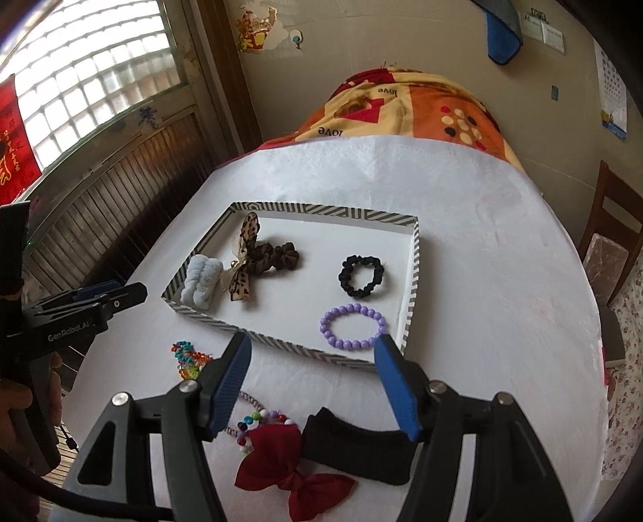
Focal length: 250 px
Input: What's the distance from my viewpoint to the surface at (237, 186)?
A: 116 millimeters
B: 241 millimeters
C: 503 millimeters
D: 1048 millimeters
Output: C
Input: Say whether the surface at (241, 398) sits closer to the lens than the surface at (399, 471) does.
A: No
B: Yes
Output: A
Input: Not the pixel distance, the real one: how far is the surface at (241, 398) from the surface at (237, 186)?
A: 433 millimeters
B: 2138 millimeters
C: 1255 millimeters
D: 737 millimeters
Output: A
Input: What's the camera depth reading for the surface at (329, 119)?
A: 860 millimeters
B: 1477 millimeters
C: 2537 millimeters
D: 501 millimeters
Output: D
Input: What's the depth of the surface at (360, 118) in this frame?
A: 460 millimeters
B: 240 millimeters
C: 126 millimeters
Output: A
